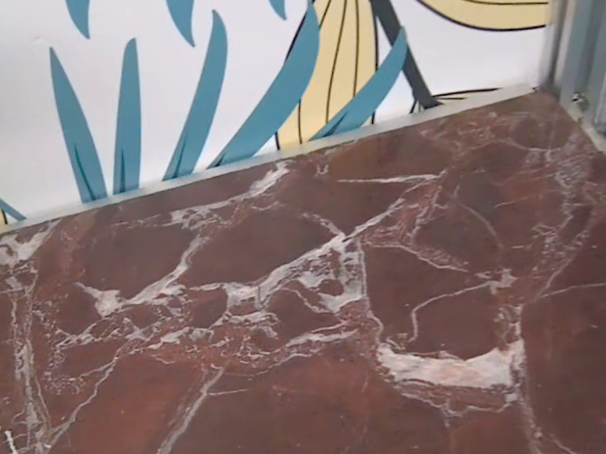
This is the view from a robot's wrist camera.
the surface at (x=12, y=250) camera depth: 41.4 centimeters
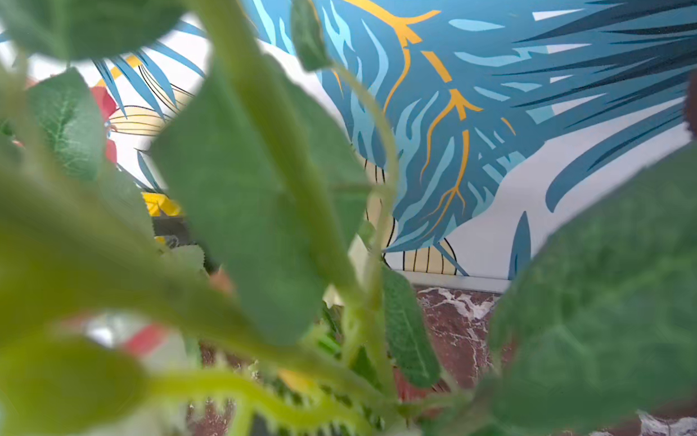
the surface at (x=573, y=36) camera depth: 35.8 centimeters
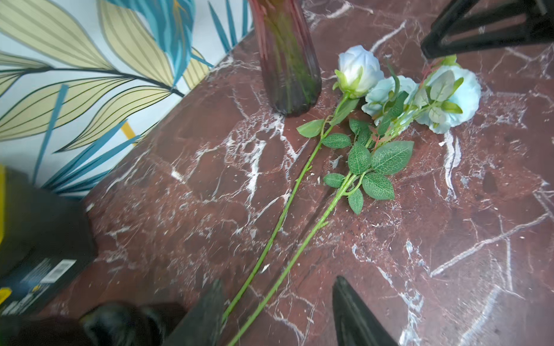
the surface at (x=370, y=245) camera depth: 25.9 centimeters
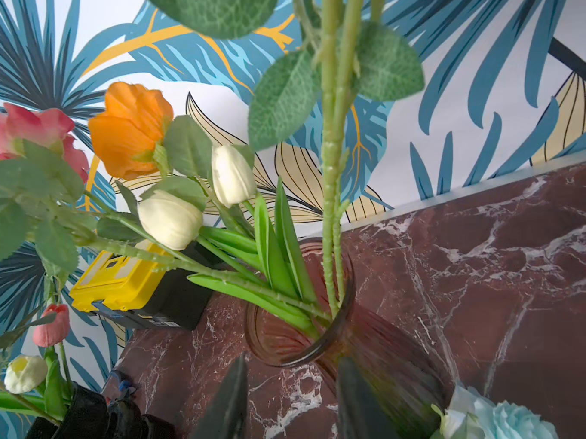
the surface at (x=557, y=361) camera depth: 28.4 centimeters
